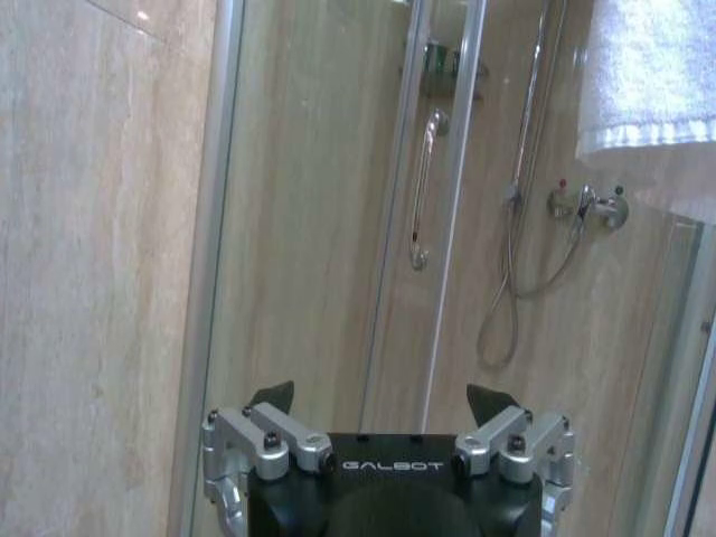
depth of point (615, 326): 1.043 metres
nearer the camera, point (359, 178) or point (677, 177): point (677, 177)
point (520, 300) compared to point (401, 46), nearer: point (401, 46)
